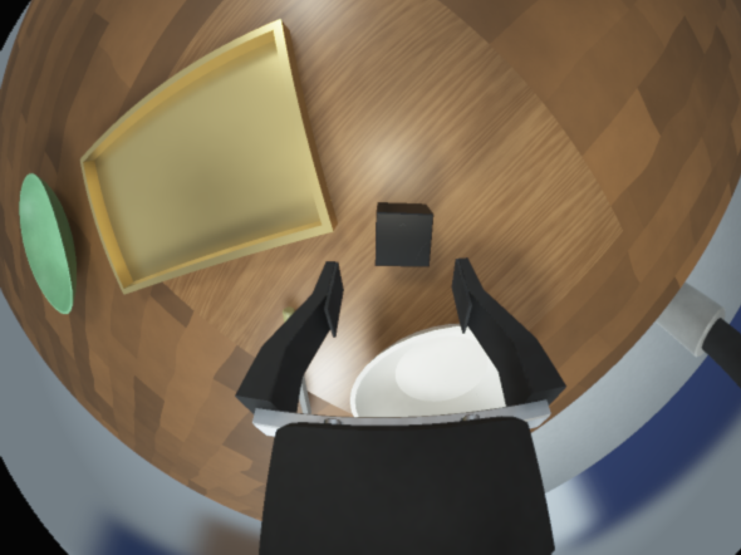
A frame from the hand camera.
Projected onto the approach axis, the distance from the fingertips to the tray near (x=210, y=166) comes to 51 mm.
The bowl near (x=428, y=377) sits 119 mm from the gripper's fingertips.
Horizontally, the surface at (x=696, y=191) is offset from the gripper to the right.
If you compare the block near (x=403, y=234) and the surface at (x=529, y=251), the one nearest the gripper jaws is the block near (x=403, y=234).
